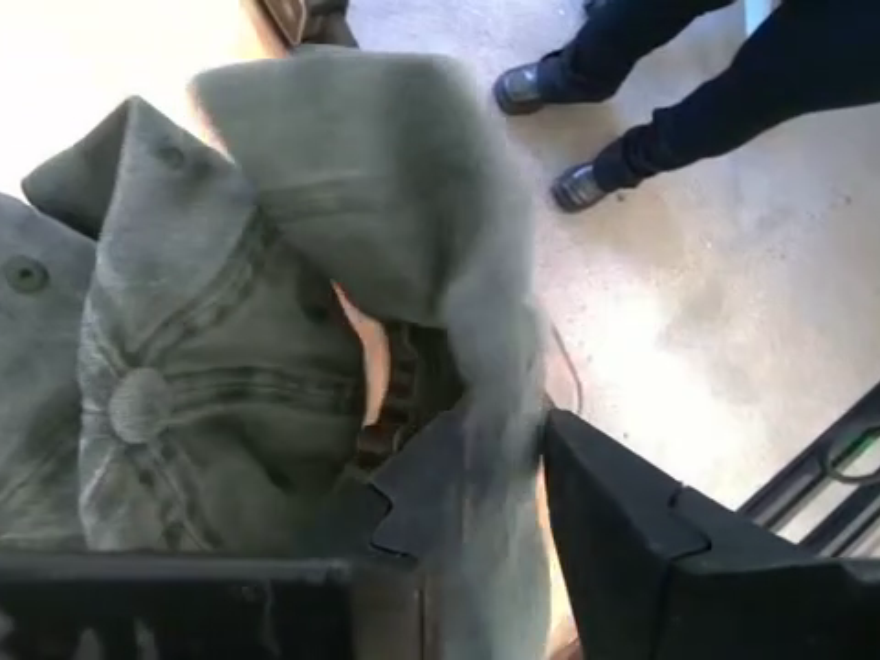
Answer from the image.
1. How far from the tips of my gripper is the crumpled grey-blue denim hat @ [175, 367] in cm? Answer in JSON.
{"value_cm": 8.4}
